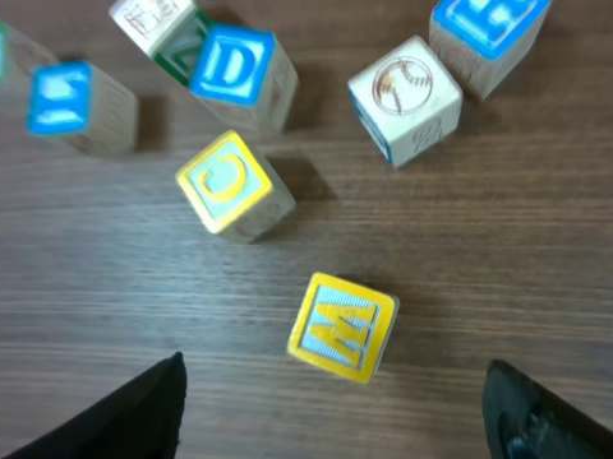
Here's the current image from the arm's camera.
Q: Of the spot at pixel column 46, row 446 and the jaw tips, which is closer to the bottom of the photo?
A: The spot at pixel column 46, row 446.
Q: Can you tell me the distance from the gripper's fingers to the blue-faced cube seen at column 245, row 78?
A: Approx. 11.6 cm.
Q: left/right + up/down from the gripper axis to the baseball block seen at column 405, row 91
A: Right by 2.4 cm / up by 5.5 cm.
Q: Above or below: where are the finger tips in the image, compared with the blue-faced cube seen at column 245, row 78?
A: Below.
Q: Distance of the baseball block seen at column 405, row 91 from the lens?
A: Approx. 14.4 cm.
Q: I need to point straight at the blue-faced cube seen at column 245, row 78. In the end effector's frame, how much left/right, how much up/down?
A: Left by 3.4 cm / up by 5.8 cm.
